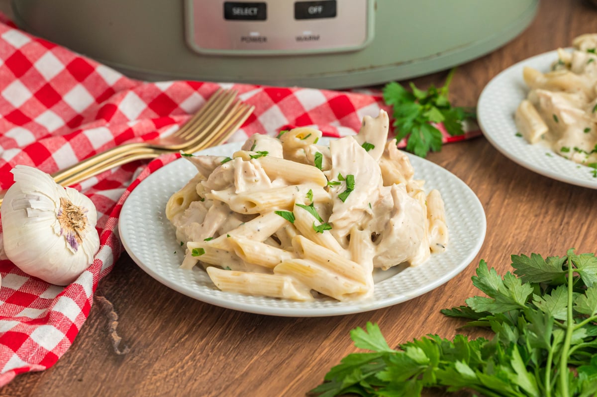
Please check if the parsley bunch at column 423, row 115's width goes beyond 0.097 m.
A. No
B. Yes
A.
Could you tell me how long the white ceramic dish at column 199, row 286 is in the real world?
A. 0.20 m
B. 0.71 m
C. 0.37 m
A.
